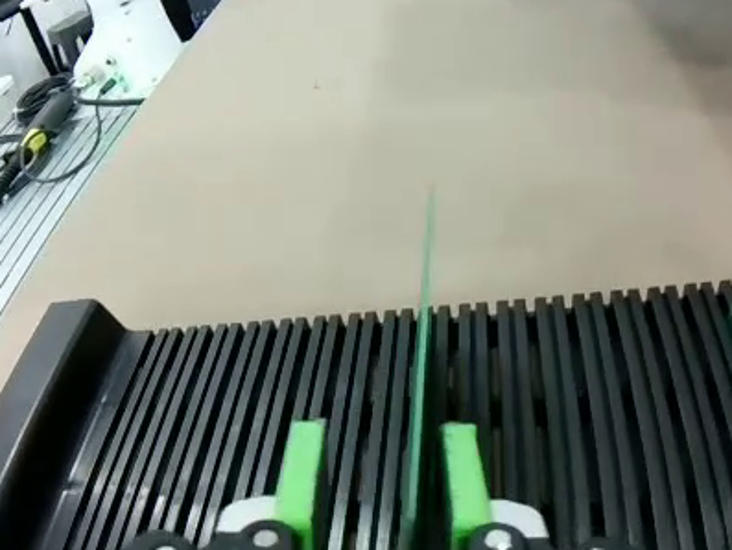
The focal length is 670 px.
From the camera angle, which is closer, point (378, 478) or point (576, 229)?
point (378, 478)

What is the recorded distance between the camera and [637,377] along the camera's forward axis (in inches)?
9.00

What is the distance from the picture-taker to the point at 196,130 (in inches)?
20.51

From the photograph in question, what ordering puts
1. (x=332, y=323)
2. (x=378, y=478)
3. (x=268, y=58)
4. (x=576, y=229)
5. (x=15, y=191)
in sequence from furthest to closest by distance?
(x=15, y=191), (x=268, y=58), (x=576, y=229), (x=332, y=323), (x=378, y=478)

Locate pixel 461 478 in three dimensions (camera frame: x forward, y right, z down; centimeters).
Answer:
(12.4, 1.9, 4.0)

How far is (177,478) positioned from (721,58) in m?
0.460

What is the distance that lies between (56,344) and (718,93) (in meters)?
0.427

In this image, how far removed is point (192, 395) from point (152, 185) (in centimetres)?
24.1

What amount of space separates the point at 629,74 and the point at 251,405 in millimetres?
352

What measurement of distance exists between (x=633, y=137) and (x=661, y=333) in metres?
0.180

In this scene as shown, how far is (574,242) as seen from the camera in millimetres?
318

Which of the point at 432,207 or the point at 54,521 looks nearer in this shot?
the point at 54,521

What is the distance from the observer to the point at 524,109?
424 mm

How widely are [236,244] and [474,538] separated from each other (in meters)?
0.303

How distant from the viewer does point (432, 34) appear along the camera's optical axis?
0.558 meters

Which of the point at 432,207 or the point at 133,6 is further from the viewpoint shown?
the point at 133,6

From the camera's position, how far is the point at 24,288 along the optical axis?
0.405 metres

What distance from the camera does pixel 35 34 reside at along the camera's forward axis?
266.6 cm

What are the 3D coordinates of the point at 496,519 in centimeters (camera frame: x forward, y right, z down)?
(10.8, 2.3, 4.3)

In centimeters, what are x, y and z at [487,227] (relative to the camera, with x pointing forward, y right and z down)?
(34.1, 6.4, -2.5)

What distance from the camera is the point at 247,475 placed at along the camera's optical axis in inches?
9.11

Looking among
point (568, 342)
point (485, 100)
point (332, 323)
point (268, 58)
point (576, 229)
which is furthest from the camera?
point (268, 58)

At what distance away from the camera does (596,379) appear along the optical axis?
232 mm
